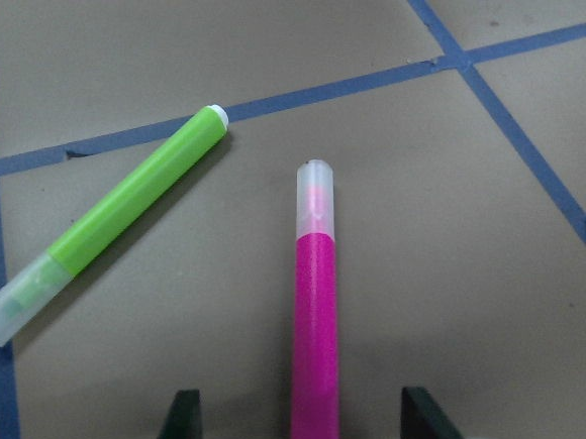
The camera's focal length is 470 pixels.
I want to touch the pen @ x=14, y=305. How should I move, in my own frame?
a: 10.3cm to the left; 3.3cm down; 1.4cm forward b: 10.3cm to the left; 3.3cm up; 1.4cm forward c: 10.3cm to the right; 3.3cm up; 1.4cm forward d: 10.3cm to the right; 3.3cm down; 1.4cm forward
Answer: b
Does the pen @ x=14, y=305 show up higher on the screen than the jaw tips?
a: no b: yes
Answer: b
